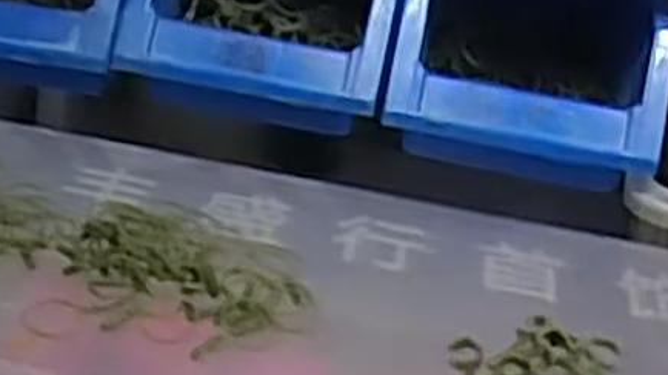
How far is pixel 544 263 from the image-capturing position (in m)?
0.498

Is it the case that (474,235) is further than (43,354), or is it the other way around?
(474,235)

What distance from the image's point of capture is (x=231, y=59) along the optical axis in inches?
21.22

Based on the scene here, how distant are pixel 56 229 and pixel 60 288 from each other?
0.037m

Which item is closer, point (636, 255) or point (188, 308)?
point (188, 308)

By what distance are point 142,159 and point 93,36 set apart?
6.6 centimetres

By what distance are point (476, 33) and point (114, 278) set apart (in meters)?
0.274

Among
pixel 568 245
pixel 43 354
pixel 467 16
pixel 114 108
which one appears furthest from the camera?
pixel 114 108

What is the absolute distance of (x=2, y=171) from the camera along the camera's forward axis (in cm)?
49.3

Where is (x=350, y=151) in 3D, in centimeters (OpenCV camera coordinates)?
(1.0, -2.3, 76.7)

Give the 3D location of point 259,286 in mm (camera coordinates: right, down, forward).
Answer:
(-28, 37, 443)

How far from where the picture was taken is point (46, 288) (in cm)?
42.9

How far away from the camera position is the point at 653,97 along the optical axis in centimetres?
53.1

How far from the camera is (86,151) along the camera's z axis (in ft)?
1.730

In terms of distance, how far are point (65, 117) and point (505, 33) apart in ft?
1.002

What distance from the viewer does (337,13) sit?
23.71 inches

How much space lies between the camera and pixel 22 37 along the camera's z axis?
554 mm

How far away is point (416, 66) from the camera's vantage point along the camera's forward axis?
0.538m

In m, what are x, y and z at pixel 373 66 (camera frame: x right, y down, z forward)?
(0.018, -0.055, 0.536)

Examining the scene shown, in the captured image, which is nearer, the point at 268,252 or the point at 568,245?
the point at 268,252

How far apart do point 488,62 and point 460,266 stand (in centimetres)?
17.1

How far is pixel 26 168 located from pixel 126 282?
0.096 meters

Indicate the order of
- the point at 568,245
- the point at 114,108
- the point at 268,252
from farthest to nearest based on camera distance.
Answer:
the point at 114,108, the point at 568,245, the point at 268,252
